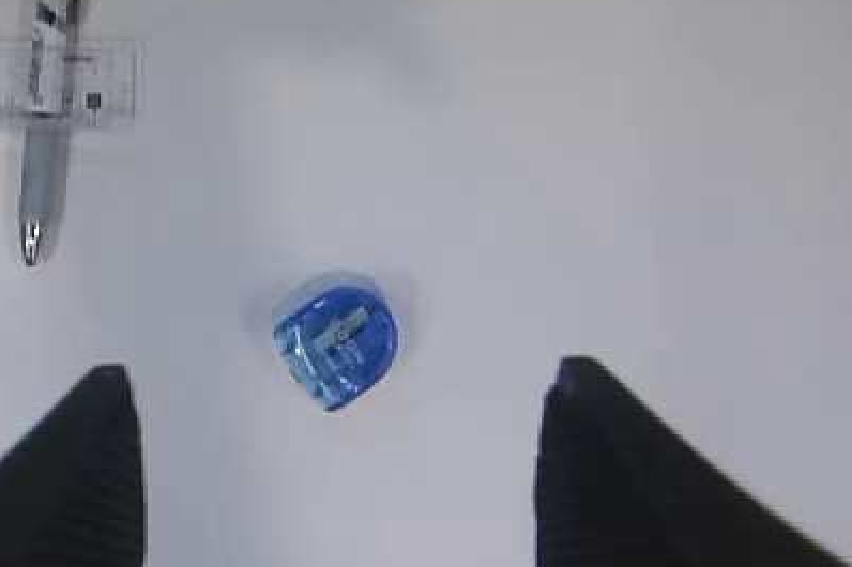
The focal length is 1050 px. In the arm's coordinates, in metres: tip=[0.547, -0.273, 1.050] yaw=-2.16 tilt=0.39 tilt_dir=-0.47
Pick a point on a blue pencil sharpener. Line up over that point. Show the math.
Blue pencil sharpener: at (337, 345)
Going straight down, the gripper lands at: (353, 211)
Gap right in the image ≈ -0.005 m
Gap up in the image ≈ -0.044 m
Image right, in the arm's axes = (cos(yaw), sin(yaw)) = (cos(-2.16), sin(-2.16)) = (-0.556, -0.831)
Image up, in the arm's axes = (-sin(yaw), cos(yaw)) = (0.831, -0.556)
Move = gap right × image right + gap up × image up = -0.005 × (-0.556, -0.831) + (-0.044) × (0.831, -0.556) = (-0.034, 0.029) m
New position = tip + move = (0.547, -0.273) + (-0.034, 0.029) = (0.513, -0.244) m
Length of the move = √((-0.034)² + 0.029²) = 0.045 m
Lined up before the move (within 0.02 m)? 0.045 ≥ 0.02, so no
